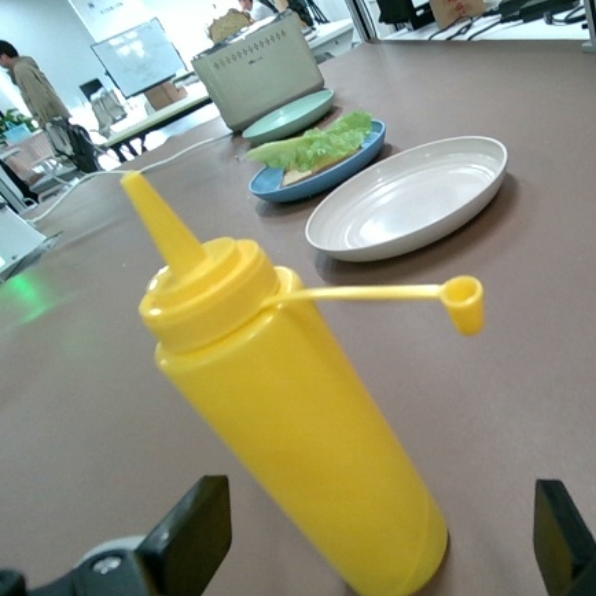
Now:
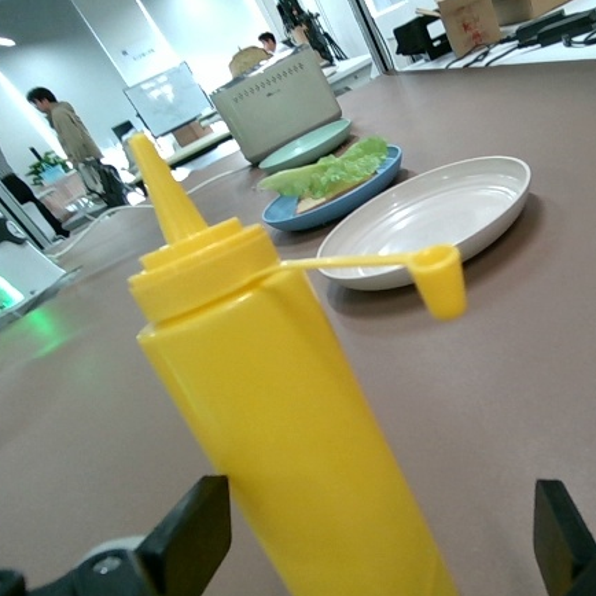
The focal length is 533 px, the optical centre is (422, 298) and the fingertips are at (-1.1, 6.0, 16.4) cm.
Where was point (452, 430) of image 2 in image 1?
[432, 386]
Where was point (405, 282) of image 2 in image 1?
[390, 254]
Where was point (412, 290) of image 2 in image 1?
[397, 263]
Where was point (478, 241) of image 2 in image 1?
[458, 217]
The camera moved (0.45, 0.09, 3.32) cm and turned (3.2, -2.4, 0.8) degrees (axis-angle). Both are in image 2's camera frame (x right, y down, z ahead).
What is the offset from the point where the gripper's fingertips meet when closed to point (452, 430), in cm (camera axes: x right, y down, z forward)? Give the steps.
Same point in image 1: (432, 386)
Lens distortion: small, but the point shifts too little to triangulate reliably
Estimated depth ~ 26.4 cm
Right of the camera = (x - centre x) * depth / focal length = (452 - 422) * 26.4 / 533 = 1.5 cm
Down from the camera = (y - centre y) * depth / focal length = (430 - 298) * 26.4 / 533 = 6.5 cm
Offset = (right, down, depth) - fingertips = (1.5, 6.5, 26.4) - (-1.1, 6.0, 16.4) = (2.6, 0.5, 10.0) cm
Is that point where the fingertips would close? no
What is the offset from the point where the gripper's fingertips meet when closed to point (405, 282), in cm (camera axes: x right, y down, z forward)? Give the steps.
Same point in image 1: (390, 254)
Lens distortion: small
Corrected for the turn = (390, 254) rotated by (-3.2, 2.4, -0.8) degrees = (412, 284)
Disparity in x = 412 - 405 = 7 px, too small to triangulate
Estimated depth ~ 39.2 cm
Right of the camera = (x - centre x) * depth / focal length = (405 - 422) * 39.2 / 533 = -1.3 cm
Down from the camera = (y - centre y) * depth / focal length = (282 - 298) * 39.2 / 533 = -1.2 cm
Offset = (right, down, depth) - fingertips = (-1.3, -1.2, 39.2) - (-1.1, 6.0, 16.4) = (-0.2, -7.2, 22.8) cm
Is that point where the fingertips would close? no
